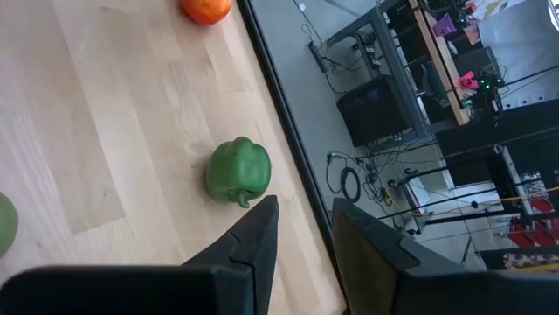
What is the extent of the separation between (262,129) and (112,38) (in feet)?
0.81

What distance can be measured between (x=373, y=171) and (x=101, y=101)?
2580mm

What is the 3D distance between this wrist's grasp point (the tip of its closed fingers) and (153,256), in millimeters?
259

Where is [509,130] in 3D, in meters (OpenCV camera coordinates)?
(2.625, -0.325, 3.235)

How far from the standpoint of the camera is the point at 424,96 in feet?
10.63

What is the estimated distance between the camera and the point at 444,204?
3.10 metres

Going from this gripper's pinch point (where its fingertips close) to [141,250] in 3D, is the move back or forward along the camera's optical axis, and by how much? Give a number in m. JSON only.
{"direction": "forward", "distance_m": 0.187}

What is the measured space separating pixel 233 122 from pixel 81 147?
20.9 centimetres

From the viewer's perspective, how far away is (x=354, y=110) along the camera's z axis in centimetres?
248.5

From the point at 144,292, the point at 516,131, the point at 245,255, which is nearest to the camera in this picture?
the point at 144,292

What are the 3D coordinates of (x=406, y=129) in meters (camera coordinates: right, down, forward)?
(1.005, -0.242, 2.285)

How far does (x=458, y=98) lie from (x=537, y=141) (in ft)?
5.03

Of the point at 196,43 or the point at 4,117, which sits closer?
the point at 4,117

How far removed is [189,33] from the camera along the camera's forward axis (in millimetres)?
431

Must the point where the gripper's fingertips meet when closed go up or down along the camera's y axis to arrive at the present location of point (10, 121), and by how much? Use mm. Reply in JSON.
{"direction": "up", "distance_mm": 52}

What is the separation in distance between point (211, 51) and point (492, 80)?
277.6 cm

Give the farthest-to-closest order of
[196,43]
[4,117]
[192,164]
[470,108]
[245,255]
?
[470,108] → [196,43] → [192,164] → [4,117] → [245,255]

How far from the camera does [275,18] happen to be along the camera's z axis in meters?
2.22

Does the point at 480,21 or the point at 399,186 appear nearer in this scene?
the point at 399,186

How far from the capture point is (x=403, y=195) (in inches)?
114.52

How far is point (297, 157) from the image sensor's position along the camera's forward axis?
0.52 m

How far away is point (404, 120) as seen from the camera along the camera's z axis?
227.6 centimetres

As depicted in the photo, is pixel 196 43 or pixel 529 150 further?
pixel 529 150

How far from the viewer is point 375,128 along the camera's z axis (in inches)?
95.10

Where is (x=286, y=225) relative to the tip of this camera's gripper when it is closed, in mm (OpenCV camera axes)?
(-5, 89, 350)

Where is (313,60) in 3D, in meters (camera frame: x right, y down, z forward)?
(0.266, -0.855, 2.463)

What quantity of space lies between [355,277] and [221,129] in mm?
365
